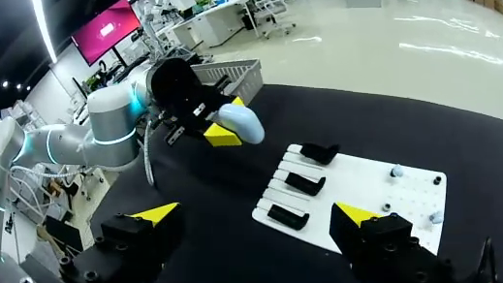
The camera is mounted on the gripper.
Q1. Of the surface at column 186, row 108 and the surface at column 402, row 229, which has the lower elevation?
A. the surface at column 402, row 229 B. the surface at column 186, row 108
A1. B

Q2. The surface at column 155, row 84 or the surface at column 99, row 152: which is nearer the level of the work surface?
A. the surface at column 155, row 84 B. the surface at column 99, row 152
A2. B

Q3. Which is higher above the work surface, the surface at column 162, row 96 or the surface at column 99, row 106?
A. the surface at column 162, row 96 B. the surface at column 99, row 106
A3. B

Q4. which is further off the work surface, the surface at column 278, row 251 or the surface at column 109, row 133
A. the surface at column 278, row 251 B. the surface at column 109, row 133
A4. B

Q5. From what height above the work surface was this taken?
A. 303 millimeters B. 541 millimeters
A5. A

